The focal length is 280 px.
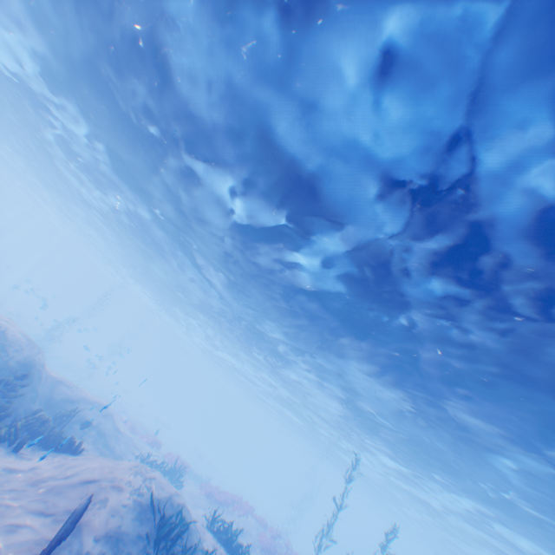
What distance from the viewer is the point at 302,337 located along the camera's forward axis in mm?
18484

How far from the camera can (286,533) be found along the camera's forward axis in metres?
44.0

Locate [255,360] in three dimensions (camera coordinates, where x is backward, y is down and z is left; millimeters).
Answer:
(-31141, 9294, 2482)

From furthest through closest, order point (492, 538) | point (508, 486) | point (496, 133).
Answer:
1. point (492, 538)
2. point (508, 486)
3. point (496, 133)

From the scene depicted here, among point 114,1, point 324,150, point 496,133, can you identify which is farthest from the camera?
point 114,1

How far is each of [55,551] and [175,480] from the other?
45.9 ft

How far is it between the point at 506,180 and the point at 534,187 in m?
0.51

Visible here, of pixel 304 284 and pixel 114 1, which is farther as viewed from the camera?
pixel 304 284

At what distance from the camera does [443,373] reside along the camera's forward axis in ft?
38.7

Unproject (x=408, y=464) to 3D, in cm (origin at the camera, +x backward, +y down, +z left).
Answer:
(-2341, 1576, -1101)

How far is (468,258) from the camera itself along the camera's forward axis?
7586 millimetres

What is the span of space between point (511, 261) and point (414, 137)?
12.9ft

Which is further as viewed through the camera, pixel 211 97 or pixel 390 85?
pixel 211 97

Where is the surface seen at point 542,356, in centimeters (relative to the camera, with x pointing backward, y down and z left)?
(-830, 237, -792)

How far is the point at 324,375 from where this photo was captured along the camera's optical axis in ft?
68.2

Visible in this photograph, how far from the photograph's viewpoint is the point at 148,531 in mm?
7863

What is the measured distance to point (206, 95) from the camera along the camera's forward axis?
30.3ft

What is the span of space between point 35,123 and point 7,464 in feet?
80.5

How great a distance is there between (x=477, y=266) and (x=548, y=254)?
1460 mm

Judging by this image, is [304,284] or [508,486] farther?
[508,486]

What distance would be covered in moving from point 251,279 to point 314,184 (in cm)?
901

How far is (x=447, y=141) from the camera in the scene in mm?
6035

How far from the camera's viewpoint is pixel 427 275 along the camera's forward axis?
346 inches
